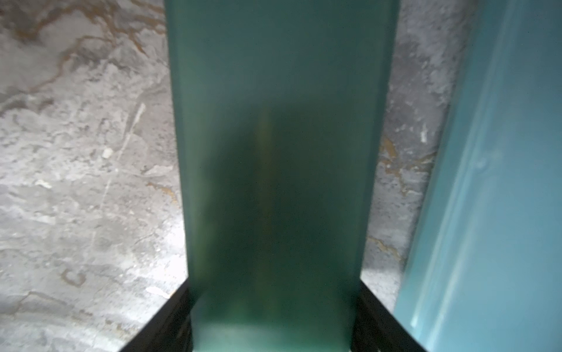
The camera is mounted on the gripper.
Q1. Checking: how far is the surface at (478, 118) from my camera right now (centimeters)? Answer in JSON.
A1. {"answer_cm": 8.0}

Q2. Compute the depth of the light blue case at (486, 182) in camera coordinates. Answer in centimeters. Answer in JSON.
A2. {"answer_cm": 8.4}

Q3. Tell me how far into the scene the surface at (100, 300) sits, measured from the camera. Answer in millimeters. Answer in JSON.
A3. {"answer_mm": 118}

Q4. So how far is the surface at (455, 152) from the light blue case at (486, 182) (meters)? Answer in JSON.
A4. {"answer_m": 0.017}

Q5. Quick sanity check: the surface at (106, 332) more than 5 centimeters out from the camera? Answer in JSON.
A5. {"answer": true}

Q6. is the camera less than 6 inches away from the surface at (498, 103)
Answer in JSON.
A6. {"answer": true}

